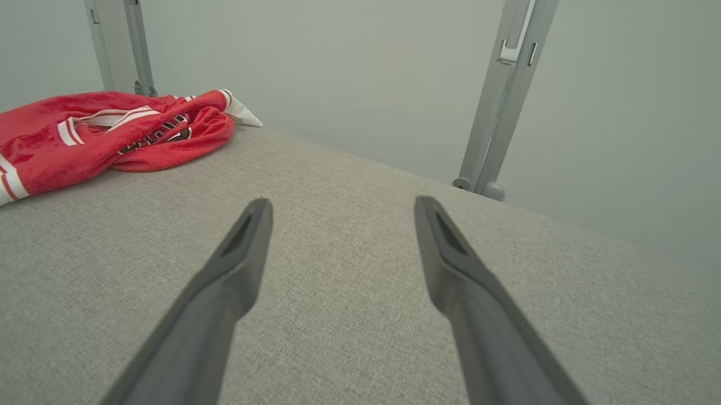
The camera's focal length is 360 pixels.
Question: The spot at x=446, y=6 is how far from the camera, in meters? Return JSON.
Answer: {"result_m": 0.557}

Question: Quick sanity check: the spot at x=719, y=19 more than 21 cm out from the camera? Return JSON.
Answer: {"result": true}

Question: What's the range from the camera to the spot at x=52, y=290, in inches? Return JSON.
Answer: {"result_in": 8.9}

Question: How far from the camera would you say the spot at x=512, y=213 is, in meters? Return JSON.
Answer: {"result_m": 0.370}

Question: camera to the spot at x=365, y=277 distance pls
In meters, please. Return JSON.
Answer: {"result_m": 0.267}

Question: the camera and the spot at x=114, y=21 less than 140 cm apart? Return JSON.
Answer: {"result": true}

